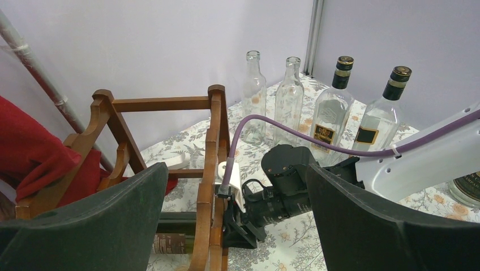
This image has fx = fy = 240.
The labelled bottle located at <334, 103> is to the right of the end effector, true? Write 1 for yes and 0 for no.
1
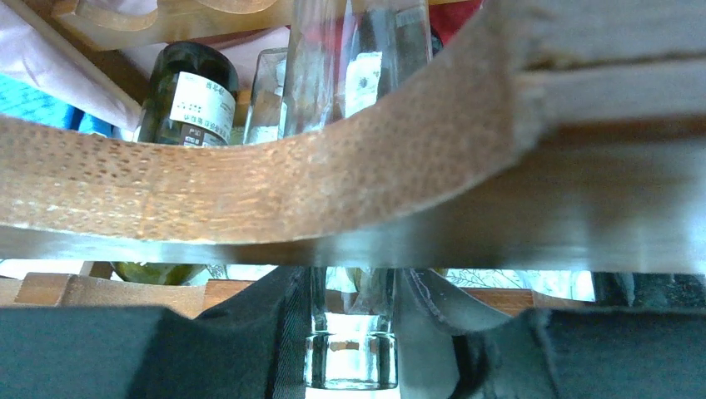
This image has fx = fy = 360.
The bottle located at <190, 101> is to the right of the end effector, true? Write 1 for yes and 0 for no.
0
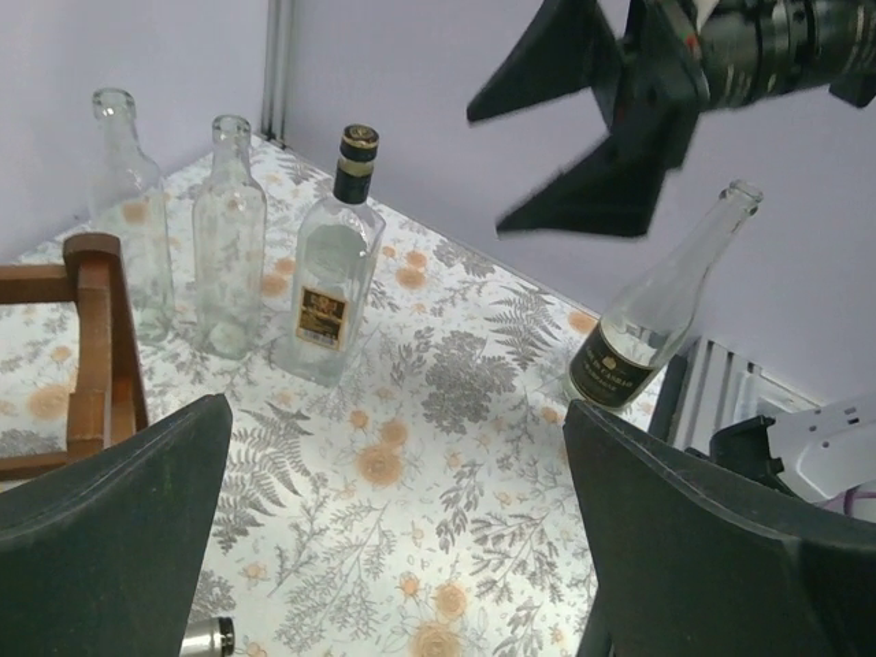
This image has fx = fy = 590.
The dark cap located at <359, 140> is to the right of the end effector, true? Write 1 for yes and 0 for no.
0
